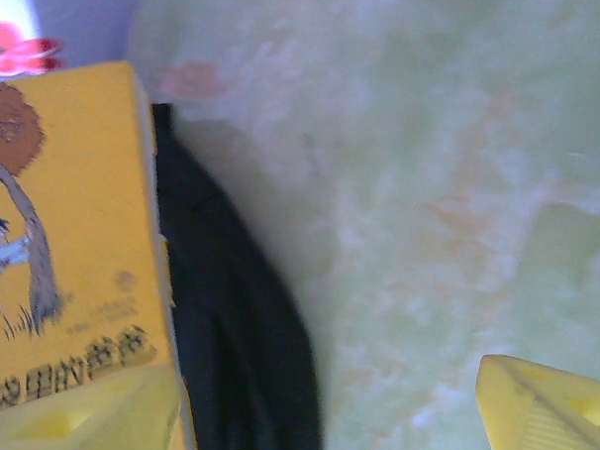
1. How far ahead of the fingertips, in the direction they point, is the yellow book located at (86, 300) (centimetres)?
8 cm
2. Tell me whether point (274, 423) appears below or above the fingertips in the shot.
Below
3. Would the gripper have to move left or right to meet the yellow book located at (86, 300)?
Left
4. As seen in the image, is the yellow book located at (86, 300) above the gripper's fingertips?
Yes
